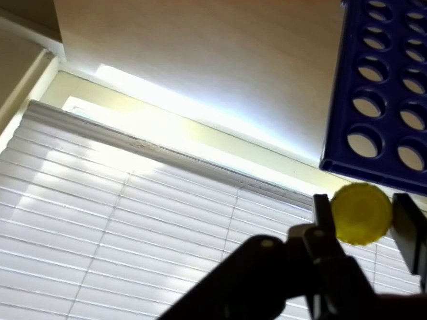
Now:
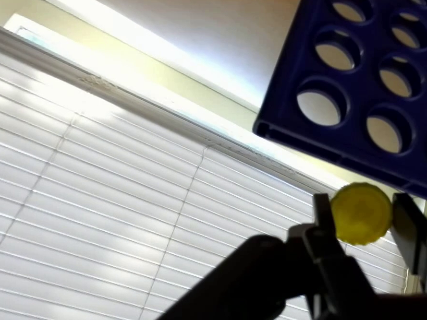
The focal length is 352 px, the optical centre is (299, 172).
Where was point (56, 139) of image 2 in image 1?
[114, 197]
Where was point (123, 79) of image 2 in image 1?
[162, 139]
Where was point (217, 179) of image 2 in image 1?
[252, 216]
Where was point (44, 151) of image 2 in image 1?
[106, 209]
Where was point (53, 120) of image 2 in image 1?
[110, 181]
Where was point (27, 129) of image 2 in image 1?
[90, 191]
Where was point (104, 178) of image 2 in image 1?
[157, 227]
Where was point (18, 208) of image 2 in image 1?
[89, 261]
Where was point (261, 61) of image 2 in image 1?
[282, 109]
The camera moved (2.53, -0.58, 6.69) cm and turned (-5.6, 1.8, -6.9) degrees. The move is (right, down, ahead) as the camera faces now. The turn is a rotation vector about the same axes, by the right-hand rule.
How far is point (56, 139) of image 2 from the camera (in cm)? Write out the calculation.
In image 1: (114, 197)
Lens distortion: small
Corrected for the turn = (114, 197) rotated by (5.6, -1.8, 6.9) degrees = (100, 139)
Shift in x = 100 - 56 = 44 px
Pixels from centre = 100 - 299 = -199 px
Depth = (focal length · move right - pixels from centre · move ahead) / shift = (352 · 2.53 - (-199) · 6.69) / 44 = (890.56 - (-1331.31)) / 44 = 2221.87 / 44 = 50.5 cm
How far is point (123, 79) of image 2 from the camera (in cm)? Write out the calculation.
In image 1: (162, 139)
Lens distortion: small
Corrected for the turn = (162, 139) rotated by (5.6, -1.8, 6.9) degrees = (154, 86)
Shift in x = 154 - 123 = 31 px
Pixels from centre = 154 - 299 = -145 px
Depth = (focal length · move right - pixels from centre · move ahead) / shift = (352 · 2.53 - (-145) · 6.69) / 31 = (890.56 - (-970.05)) / 31 = 1860.61 / 31 = 60.0 cm
